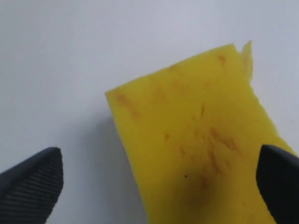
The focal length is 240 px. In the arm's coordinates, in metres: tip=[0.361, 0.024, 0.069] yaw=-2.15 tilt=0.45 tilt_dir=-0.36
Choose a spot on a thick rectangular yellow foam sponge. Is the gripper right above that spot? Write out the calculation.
Thick rectangular yellow foam sponge: at (198, 149)
Going straight down, the gripper lands at: (166, 163)
Offset right in the picture ≈ 0.021 m
Offset up in the picture ≈ 0.009 m
Picture right, in the arm's axes = (cos(yaw), sin(yaw)) = (cos(-2.15), sin(-2.15)) = (-0.547, -0.837)
Picture up, in the arm's axes = (-sin(yaw), cos(yaw)) = (0.837, -0.547)
Move = offset right · picture right + offset up · picture up = 0.021 · (-0.547, -0.837) + 0.009 · (0.837, -0.547) = (-0.004, -0.022) m
Goal = tip + move = (0.361, 0.024) + (-0.004, -0.022) = (0.357, 0.002) m
Length of the move = √((-0.004)² + (-0.022)²) = 0.022 m
Lined up (within 0.02 m)? 0.022 ≥ 0.02, so no
